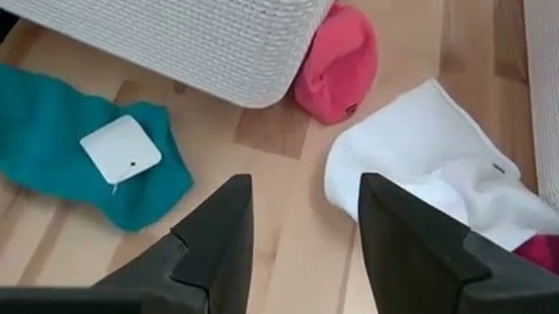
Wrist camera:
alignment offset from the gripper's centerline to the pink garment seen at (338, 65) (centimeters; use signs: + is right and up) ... (4, -2)
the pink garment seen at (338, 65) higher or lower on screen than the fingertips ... higher
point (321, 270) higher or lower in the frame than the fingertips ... lower
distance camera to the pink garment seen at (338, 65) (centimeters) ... 31
